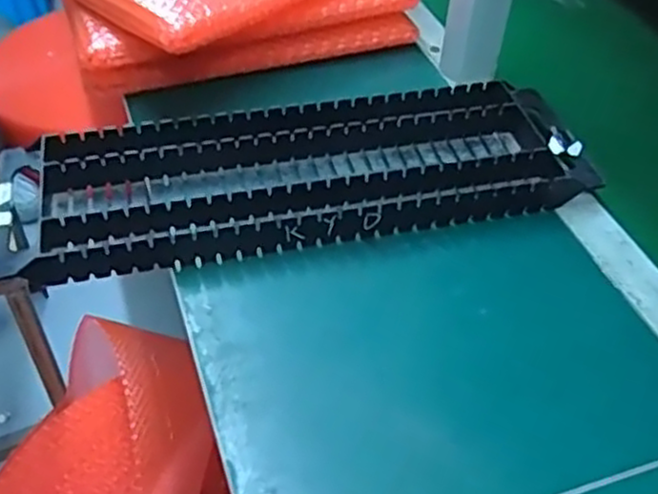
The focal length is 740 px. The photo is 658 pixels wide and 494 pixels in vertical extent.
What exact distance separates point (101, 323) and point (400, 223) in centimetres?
74.0

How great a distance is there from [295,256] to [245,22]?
9.11 inches

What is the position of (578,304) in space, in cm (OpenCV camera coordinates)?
(17.9, 4.1, 53.8)

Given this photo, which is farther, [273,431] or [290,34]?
[290,34]

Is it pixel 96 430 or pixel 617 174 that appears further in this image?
pixel 96 430

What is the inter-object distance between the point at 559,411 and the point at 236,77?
0.43m

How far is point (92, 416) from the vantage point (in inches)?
42.44

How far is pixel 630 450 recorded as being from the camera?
1.528 ft

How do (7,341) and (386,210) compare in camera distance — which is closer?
(386,210)

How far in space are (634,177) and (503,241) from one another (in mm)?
363

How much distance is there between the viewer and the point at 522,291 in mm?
546

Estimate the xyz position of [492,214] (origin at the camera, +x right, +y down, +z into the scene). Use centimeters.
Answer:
(12.9, -2.6, 59.0)

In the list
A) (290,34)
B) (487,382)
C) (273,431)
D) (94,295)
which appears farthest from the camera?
(94,295)

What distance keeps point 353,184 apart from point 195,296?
0.15 m

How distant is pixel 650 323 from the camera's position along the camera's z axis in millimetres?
520

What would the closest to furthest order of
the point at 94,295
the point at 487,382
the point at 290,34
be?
the point at 487,382, the point at 290,34, the point at 94,295

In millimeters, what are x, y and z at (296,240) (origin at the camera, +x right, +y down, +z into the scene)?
(-25, -5, 558)

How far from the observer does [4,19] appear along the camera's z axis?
207.8 centimetres

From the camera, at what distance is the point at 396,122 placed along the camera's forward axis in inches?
24.75

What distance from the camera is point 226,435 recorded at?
44.8 cm

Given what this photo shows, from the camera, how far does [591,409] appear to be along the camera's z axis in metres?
0.49

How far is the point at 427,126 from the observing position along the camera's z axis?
637 mm

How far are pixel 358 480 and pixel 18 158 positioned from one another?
1.203 ft
